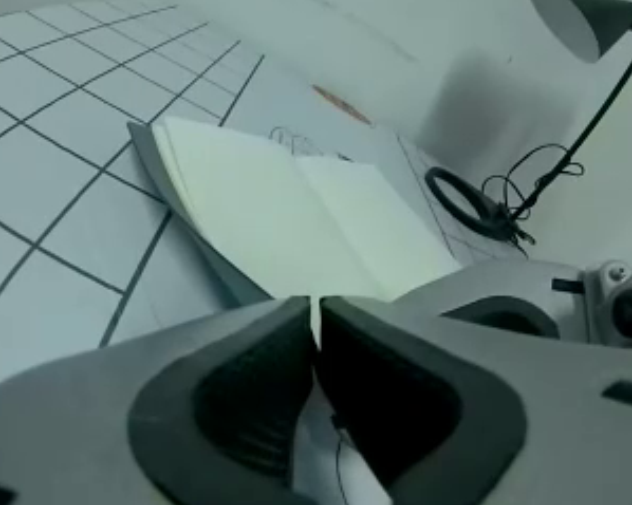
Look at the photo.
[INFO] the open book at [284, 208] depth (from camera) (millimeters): 256
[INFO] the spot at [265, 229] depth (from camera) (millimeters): 230
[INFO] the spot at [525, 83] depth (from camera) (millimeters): 533
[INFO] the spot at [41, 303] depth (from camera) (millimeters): 123
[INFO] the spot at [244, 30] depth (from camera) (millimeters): 472
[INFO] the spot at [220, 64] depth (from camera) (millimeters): 371
